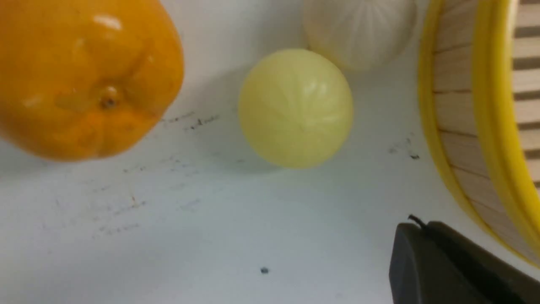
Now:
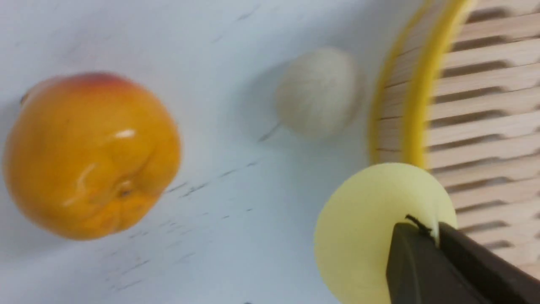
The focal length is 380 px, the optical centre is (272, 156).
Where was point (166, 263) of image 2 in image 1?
[165, 207]
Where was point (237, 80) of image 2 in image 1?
out of view
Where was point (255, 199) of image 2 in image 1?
hidden
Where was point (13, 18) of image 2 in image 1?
out of view
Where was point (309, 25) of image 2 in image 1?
out of view
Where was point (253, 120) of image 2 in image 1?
[283, 39]
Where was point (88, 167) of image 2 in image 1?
[56, 55]
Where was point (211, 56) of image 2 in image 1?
out of view
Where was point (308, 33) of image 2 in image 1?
out of view
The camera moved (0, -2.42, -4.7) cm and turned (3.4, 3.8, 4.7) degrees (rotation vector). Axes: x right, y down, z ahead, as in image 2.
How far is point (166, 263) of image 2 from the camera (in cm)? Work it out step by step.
In image 1: (165, 207)
Lens distortion: small
Corrected for the turn = (165, 207) rotated by (-3.4, -3.8, -4.7) degrees = (142, 241)
Shift in x = 142 - 166 = -24 px
Pixels from centre = 142 - 272 = -130 px
Depth = (focal length × move right - pixels from centre × move ahead) / shift = (380 × 0 - (-130) × (-4.7)) / (-24) = (0 - 611) / (-24) = -611 / (-24) = 25.5 cm
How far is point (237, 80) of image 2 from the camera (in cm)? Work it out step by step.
In image 1: out of view, so can't triangulate
Estimated depth ≈ 23.7 cm
